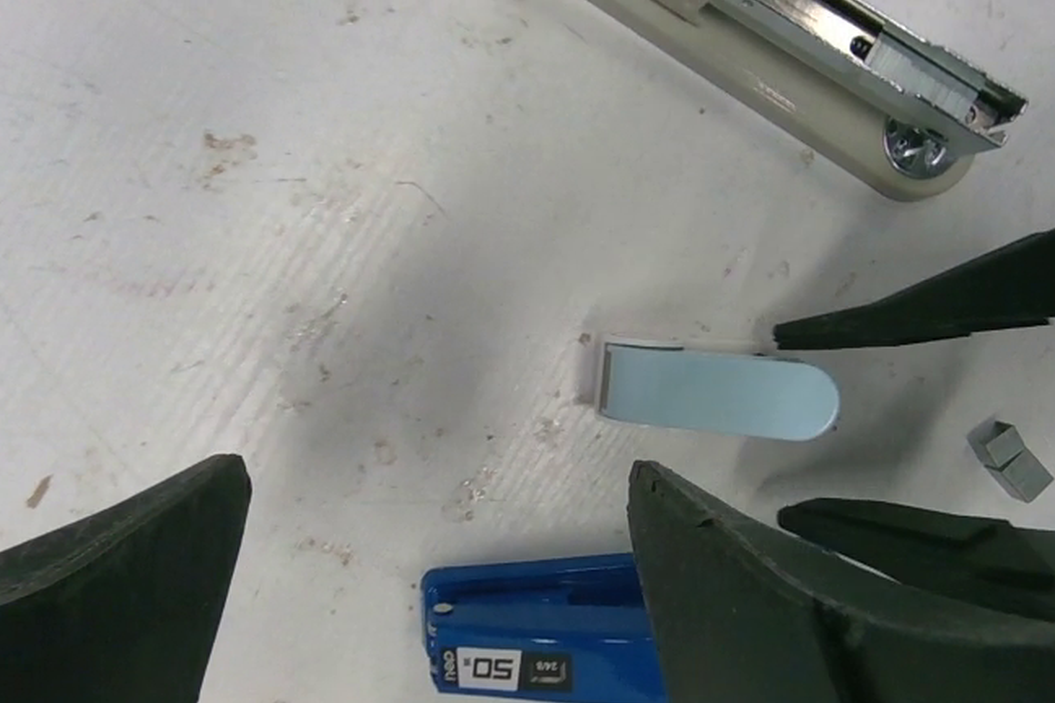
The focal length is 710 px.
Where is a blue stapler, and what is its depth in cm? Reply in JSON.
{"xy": [538, 627], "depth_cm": 21.1}
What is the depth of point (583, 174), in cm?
22.6
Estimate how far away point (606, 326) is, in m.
0.235
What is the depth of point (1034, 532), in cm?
19.3
